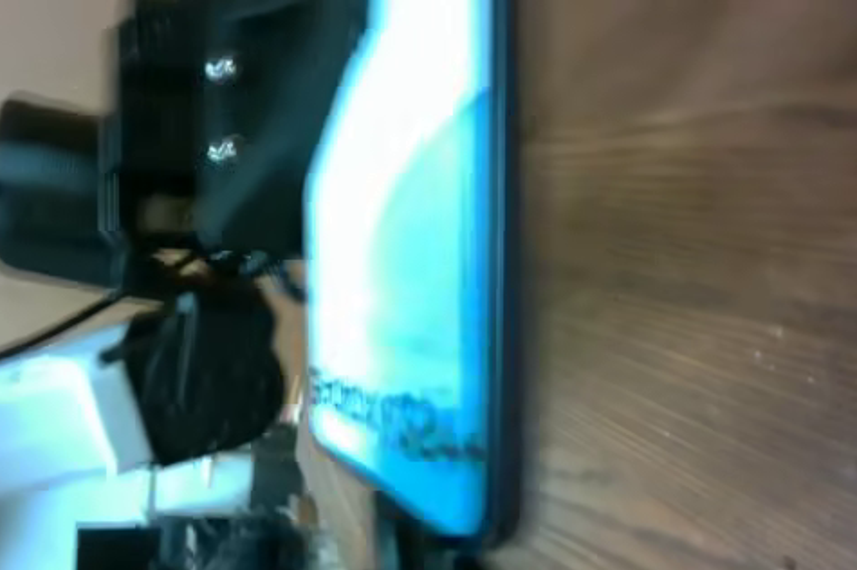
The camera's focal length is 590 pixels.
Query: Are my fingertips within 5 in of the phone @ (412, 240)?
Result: yes
